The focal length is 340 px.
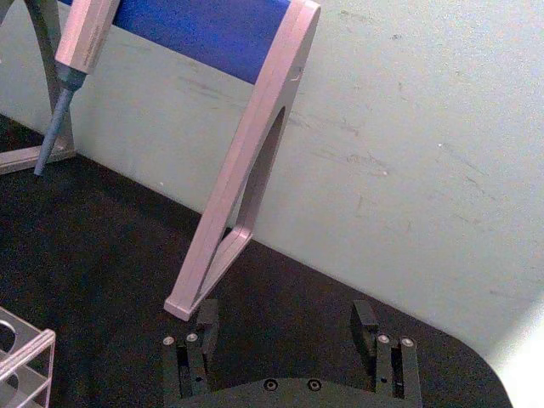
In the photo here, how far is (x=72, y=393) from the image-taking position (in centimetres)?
21.7

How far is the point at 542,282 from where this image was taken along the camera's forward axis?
37.8cm

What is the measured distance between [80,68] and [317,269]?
339 millimetres

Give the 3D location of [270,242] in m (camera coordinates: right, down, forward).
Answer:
(0.001, 0.051, 0.447)

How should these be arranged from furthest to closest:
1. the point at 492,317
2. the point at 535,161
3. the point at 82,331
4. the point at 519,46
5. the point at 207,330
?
the point at 492,317 → the point at 535,161 → the point at 519,46 → the point at 82,331 → the point at 207,330

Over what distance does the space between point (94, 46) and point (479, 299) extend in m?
0.482

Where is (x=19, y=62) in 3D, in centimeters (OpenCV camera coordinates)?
(-35.3, -20.0, 46.8)

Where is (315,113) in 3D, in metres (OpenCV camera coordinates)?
(0.052, -0.103, 0.379)

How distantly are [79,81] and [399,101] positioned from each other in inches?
12.03

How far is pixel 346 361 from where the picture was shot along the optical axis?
31.9 centimetres

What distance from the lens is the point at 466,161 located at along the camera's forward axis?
0.355 metres

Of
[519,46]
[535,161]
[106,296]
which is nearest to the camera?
[106,296]

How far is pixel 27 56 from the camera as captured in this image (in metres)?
0.462

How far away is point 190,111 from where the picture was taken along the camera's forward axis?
421mm

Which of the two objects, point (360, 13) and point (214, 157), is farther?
point (214, 157)

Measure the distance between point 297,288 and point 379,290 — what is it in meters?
0.119

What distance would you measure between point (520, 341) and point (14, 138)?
706mm

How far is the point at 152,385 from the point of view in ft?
0.784

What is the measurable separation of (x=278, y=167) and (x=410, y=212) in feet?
0.540

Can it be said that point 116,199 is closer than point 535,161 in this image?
No

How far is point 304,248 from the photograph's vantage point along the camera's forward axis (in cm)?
43.8

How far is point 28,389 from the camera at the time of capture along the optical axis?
0.622 ft

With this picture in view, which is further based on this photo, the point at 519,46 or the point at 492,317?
the point at 492,317
